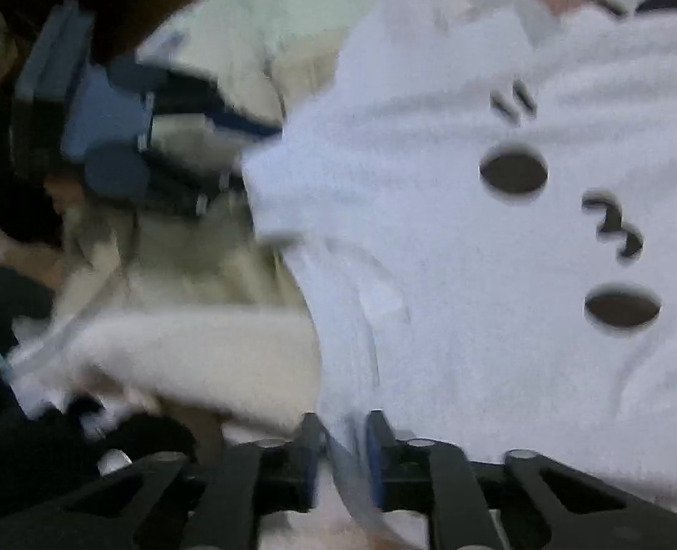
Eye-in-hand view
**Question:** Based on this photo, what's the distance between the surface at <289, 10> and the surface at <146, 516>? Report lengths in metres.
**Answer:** Roughly 0.687 metres in a straight line.

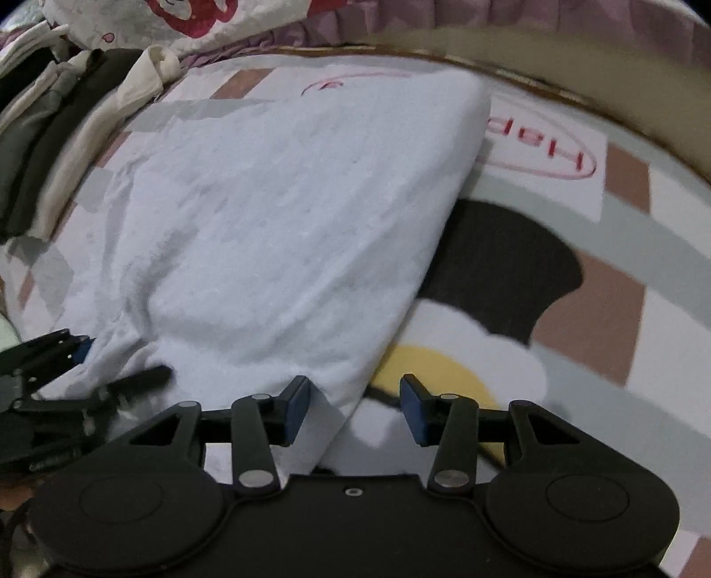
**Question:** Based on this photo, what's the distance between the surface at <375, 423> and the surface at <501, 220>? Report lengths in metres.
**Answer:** Roughly 0.145 metres in a straight line.

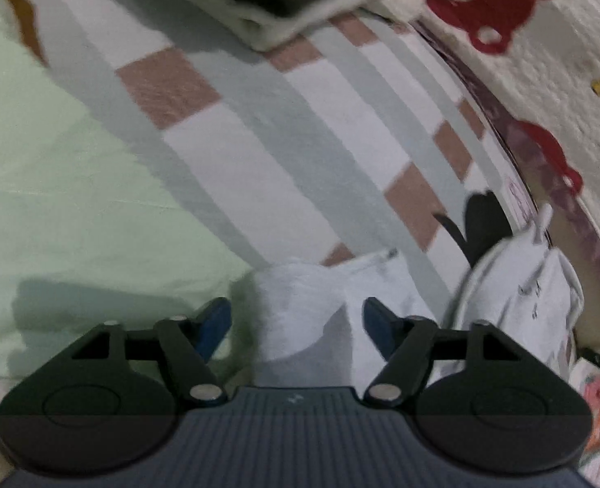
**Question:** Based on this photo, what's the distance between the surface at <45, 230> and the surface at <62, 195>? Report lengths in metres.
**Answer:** Roughly 0.022 metres in a straight line.

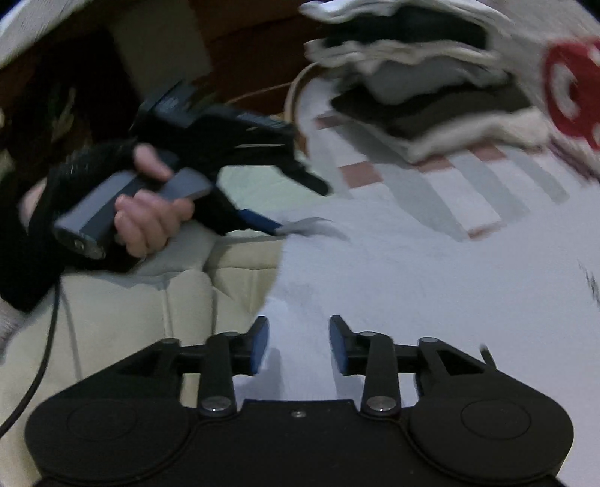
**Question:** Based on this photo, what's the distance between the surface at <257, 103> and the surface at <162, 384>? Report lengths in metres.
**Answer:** Roughly 0.785 metres in a straight line.

